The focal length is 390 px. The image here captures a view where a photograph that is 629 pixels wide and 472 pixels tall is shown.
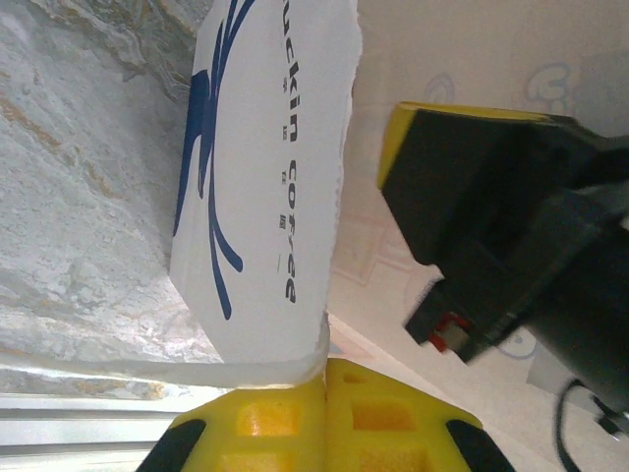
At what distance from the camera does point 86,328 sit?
0.308m

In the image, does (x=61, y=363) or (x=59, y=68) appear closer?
(x=59, y=68)

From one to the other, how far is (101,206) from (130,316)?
0.311ft

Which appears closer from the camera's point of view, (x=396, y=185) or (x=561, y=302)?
(x=561, y=302)

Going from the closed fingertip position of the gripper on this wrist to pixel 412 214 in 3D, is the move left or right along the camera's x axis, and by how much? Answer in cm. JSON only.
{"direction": "right", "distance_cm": 3.2}

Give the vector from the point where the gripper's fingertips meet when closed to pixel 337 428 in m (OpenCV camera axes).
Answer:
(0.002, -0.005, -0.033)

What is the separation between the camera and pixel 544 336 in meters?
0.116

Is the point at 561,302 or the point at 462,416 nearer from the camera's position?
the point at 462,416

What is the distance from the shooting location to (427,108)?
0.443 ft

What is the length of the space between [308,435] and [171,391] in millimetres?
348

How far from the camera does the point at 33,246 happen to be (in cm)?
27.9

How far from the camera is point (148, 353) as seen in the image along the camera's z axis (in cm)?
34.0

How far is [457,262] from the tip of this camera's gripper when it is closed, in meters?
0.049

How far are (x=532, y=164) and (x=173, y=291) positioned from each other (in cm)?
30.8

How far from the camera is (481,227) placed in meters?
0.126

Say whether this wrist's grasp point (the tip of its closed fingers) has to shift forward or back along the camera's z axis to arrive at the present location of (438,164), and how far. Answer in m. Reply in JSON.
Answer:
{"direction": "forward", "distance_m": 0.033}

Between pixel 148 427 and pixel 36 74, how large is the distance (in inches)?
11.92

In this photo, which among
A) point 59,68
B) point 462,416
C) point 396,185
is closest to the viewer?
point 462,416

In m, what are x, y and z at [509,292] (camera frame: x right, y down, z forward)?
(0.048, 0.014, 0.096)

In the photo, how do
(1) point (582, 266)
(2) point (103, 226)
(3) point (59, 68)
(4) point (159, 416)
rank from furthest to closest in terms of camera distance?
(4) point (159, 416)
(2) point (103, 226)
(3) point (59, 68)
(1) point (582, 266)

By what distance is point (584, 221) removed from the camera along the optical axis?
0.266 feet

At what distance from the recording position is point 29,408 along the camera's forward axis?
11.67 inches

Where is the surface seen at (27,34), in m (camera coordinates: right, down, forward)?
(-0.196, -0.135, 0.256)

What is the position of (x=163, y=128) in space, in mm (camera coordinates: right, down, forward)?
(-127, -88, 313)

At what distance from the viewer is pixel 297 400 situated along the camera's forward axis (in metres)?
0.070

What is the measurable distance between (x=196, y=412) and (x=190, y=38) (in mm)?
322

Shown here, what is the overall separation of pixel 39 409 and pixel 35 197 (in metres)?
0.167
